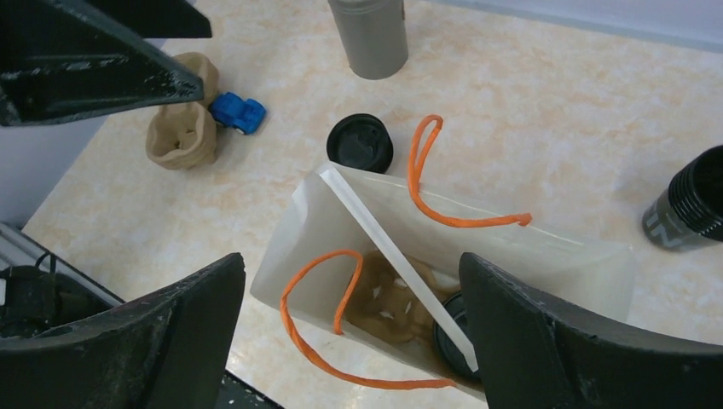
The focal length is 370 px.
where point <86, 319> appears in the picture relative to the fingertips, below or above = below
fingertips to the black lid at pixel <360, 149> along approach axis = 33.0 cm
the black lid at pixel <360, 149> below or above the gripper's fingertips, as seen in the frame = above
